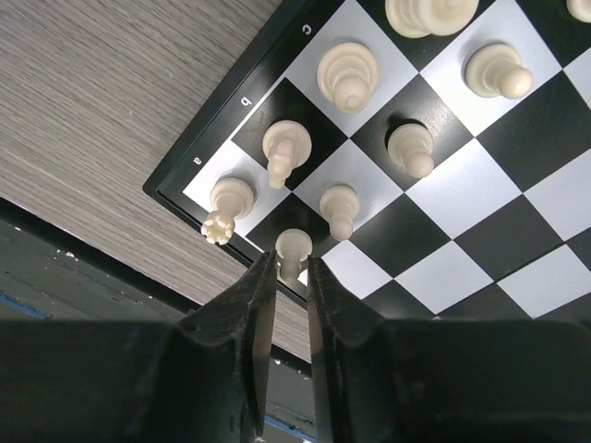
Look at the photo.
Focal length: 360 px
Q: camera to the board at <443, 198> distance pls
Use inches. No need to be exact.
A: 6 in.
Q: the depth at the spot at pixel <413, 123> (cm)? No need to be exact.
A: Maybe 13 cm.
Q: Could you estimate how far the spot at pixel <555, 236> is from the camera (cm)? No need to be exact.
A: It's 15 cm away.
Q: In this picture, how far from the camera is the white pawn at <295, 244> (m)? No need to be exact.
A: 0.15 m.
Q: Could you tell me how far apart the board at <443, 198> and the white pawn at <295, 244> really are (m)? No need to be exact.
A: roughly 0.06 m
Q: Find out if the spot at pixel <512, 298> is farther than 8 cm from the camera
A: Yes
